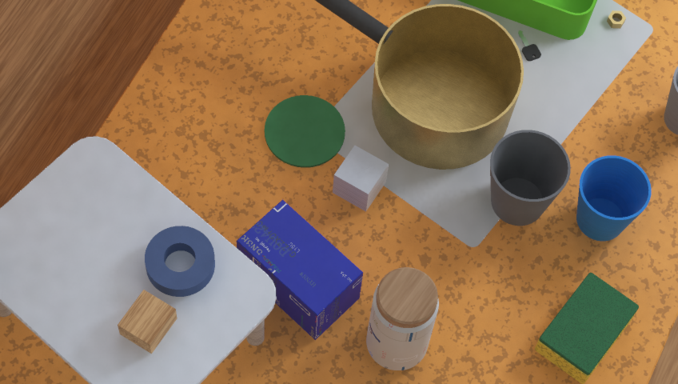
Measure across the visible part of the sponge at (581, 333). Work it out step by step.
True span ≈ 10.7 cm
Endpoints: (557, 366), (614, 288)
Span in pixels = sqrt((614 - 557)^2 + (366 - 288)^2) = 97 px
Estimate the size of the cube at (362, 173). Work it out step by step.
True span ≈ 5.9 cm
Endpoints: (347, 200), (373, 155)
Span in pixels = sqrt((373 - 347)^2 + (200 - 155)^2) = 52 px
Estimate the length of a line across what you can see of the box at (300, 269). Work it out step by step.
True span ≈ 13.7 cm
Endpoints: (255, 224), (343, 312)
Span in pixels = sqrt((343 - 255)^2 + (312 - 224)^2) = 124 px
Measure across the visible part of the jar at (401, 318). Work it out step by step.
True span ≈ 6.6 cm
Endpoints: (370, 313), (433, 324)
Span in pixels = sqrt((433 - 370)^2 + (324 - 313)^2) = 64 px
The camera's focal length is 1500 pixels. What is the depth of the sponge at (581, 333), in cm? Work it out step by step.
Depth = focal length * true span / span in pixels = 1500 * 10.7 / 97 = 165.5 cm
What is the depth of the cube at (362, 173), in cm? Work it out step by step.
Depth = focal length * true span / span in pixels = 1500 * 5.9 / 52 = 170.2 cm
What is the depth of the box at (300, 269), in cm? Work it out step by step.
Depth = focal length * true span / span in pixels = 1500 * 13.7 / 124 = 165.7 cm
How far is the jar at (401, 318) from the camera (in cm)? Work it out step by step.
Depth = focal length * true span / span in pixels = 1500 * 6.6 / 64 = 154.7 cm
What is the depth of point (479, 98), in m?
1.787
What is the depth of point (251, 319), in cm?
150.4
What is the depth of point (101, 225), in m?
1.543
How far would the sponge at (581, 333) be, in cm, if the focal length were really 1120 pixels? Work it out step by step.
Depth = focal length * true span / span in pixels = 1120 * 10.7 / 97 = 123.5 cm
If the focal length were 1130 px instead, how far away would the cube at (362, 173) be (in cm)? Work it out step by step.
Depth = focal length * true span / span in pixels = 1130 * 5.9 / 52 = 128.2 cm
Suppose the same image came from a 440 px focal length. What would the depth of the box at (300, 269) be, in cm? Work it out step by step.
Depth = focal length * true span / span in pixels = 440 * 13.7 / 124 = 48.6 cm
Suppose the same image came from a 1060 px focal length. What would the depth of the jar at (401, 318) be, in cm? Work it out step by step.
Depth = focal length * true span / span in pixels = 1060 * 6.6 / 64 = 109.3 cm
